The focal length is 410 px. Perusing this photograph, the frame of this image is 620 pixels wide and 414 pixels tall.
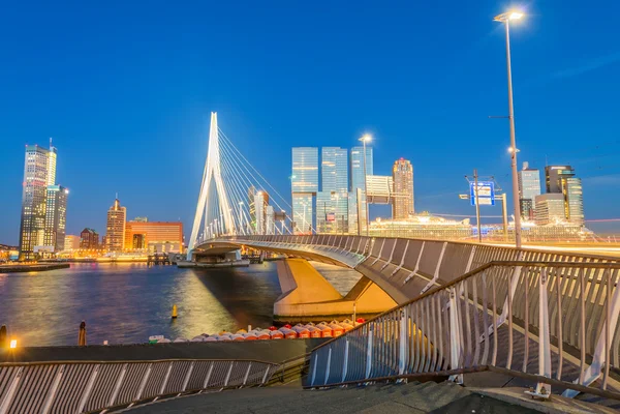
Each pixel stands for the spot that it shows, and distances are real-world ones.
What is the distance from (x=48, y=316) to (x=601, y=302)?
1736 inches

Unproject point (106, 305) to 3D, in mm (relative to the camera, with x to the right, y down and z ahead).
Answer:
(-21808, 10599, 44562)

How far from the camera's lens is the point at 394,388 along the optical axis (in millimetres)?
4883

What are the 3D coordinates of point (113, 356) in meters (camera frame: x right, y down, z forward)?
(-6.88, 5.22, 14.49)

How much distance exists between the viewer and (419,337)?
217 inches

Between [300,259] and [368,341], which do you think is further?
[300,259]

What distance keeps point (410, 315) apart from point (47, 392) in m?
5.14

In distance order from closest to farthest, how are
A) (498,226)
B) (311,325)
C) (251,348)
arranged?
(251,348)
(311,325)
(498,226)

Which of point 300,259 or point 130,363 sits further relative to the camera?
point 300,259

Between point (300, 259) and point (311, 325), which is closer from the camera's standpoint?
point (311, 325)

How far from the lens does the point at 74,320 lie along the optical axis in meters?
36.2

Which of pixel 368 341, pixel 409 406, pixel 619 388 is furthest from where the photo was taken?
pixel 368 341

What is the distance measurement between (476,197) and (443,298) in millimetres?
27401

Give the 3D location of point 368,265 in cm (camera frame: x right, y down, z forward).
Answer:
(216, 216, 1538)

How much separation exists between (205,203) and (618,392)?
79.5 meters

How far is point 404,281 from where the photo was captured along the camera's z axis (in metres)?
10.7

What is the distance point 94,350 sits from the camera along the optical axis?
587 inches

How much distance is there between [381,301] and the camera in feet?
117

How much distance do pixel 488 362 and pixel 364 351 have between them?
320 centimetres

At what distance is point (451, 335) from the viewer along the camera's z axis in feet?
15.4

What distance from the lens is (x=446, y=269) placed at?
916 cm

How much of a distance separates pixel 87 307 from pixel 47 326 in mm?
9920

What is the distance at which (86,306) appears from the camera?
43844mm
